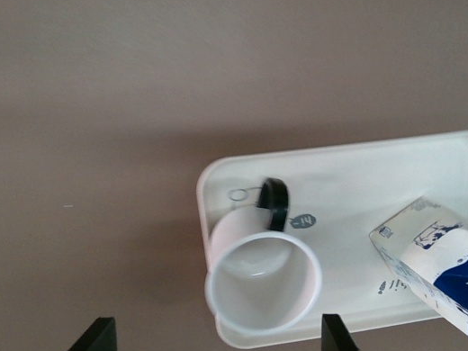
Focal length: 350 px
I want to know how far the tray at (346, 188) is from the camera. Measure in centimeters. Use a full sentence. From where the picture was taken, the tray at (346, 188) is about 36 cm away.
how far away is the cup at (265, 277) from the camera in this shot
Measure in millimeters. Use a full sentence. The cup at (265, 277) has a depth from the camera of 380 mm.
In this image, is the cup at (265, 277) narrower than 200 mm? Yes
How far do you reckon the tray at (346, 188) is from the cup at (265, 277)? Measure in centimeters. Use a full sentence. As the crow flies, the tray at (346, 188) to the cup at (265, 277) is 13 cm.
